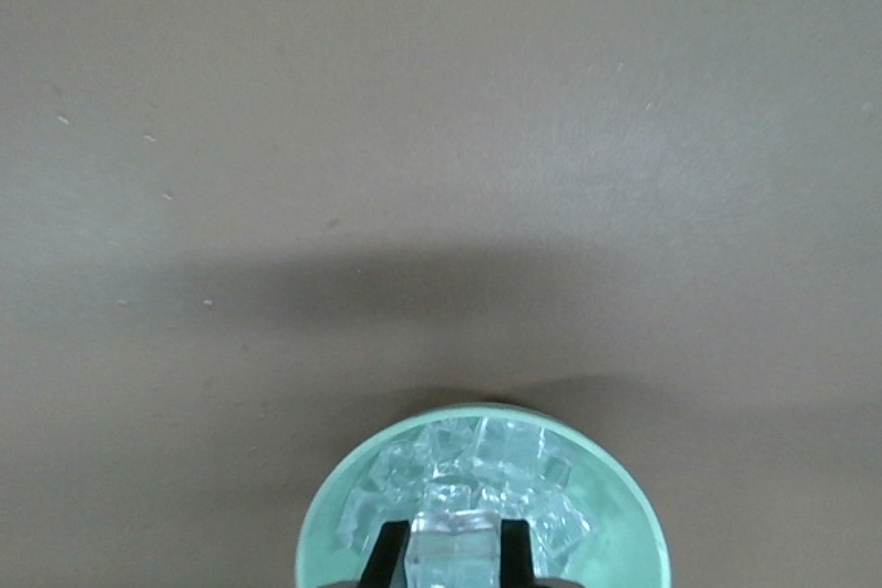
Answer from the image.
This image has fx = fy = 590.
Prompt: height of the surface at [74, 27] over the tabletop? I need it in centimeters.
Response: 0.0

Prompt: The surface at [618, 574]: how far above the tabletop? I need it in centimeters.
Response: 3.3

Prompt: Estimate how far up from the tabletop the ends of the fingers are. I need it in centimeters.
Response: 9.9

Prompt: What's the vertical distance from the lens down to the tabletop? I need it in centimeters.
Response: 24.8

